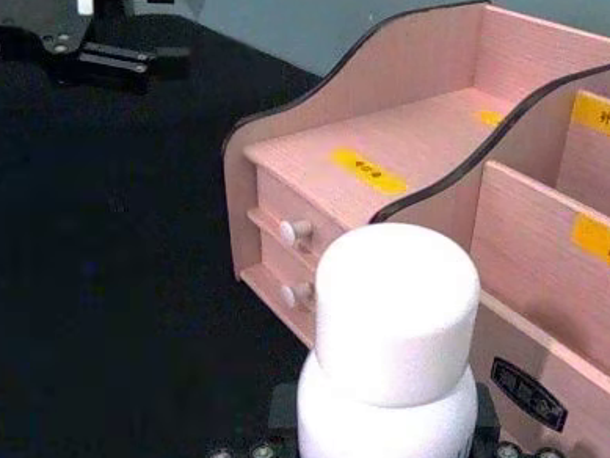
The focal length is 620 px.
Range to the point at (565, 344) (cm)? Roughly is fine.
25 cm.

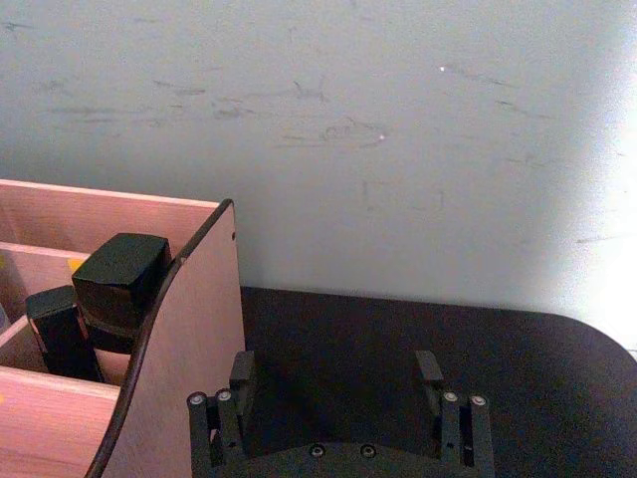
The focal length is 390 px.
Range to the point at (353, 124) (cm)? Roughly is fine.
30 cm.

